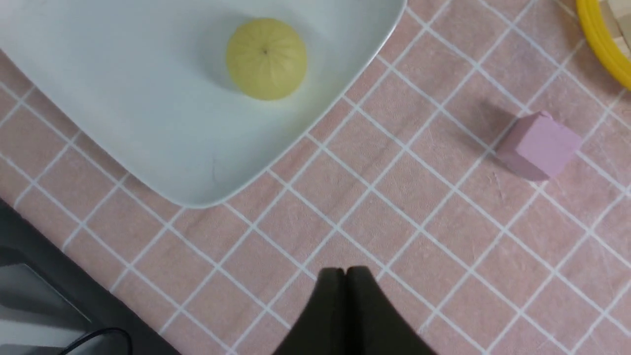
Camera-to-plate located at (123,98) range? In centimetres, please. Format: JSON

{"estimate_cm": 33.9}

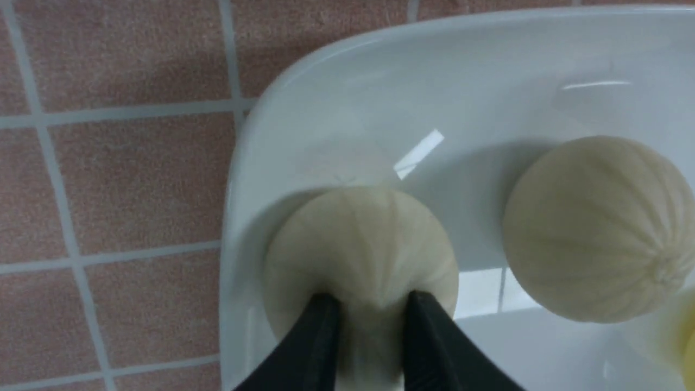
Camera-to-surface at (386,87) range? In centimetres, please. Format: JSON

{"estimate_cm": 12.7}

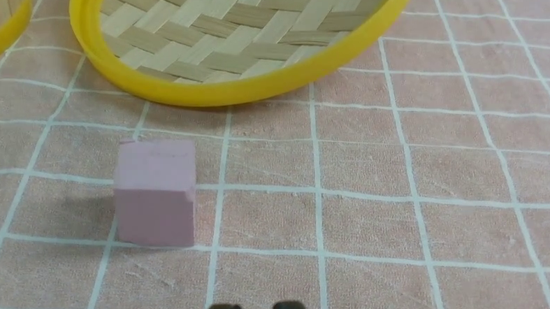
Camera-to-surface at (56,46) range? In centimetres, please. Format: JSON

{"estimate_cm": 40.2}

